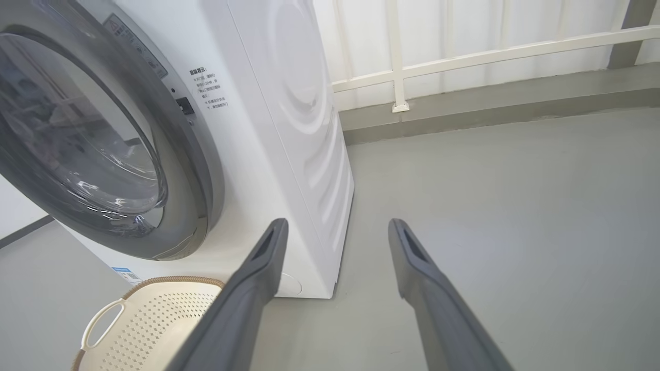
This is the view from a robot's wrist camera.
(1) Which is closer to the camera if you compare the spot at (208, 74) and the spot at (448, 150)?
Solution: spot at (208, 74)
(2) Report the depth value at the white railing at pixel (465, 62). Use inches. Digits only.
Solution: 34.5
(3) Estimate the extra distance from the camera to the spot at (110, 174) compared with the spot at (584, 356). Use inches. Digits only.
Solution: 5.4
(4) depth check: the spot at (414, 354) vs the spot at (556, 144), which is farther
Solution: spot at (556, 144)
(5) How far from the camera would you say the spot at (187, 243) is? Use inches. Digits only.
Solution: 14.9
